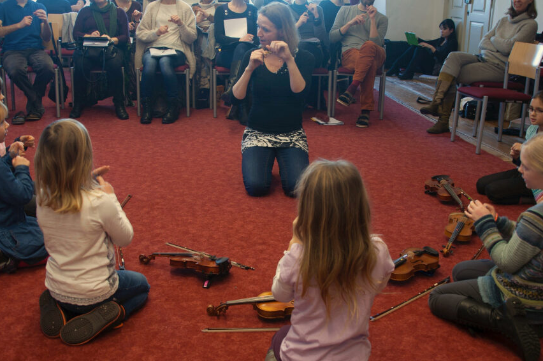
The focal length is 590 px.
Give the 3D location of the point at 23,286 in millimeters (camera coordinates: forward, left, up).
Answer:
(2369, 998, -427)

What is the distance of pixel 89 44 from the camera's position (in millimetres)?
5365

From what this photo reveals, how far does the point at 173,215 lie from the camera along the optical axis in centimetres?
311

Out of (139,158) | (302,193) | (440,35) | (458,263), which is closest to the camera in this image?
(302,193)

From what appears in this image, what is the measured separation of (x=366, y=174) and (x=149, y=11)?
2.96 metres

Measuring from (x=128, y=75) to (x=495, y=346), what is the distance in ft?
15.5

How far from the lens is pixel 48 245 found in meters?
1.98

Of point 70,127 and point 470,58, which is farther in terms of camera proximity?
point 470,58

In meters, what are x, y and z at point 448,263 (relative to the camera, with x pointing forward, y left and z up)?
(2.63, -0.79, -0.37)

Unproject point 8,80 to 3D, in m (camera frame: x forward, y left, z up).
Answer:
(7.19, 3.20, 1.22)

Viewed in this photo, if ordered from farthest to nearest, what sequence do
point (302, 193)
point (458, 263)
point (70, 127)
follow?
1. point (458, 263)
2. point (70, 127)
3. point (302, 193)

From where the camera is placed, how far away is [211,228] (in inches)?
116

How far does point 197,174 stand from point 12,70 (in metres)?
2.51

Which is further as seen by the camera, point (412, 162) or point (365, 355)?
point (412, 162)

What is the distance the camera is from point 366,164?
4130mm

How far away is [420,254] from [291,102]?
1.44 m

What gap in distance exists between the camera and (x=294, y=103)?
11.8 feet

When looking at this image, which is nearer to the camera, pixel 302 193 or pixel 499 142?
pixel 302 193

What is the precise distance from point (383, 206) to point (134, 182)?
59.7 inches

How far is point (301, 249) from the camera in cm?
152

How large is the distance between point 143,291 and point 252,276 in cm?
47

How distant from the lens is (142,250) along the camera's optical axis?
269cm

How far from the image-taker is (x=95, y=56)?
5.47 metres
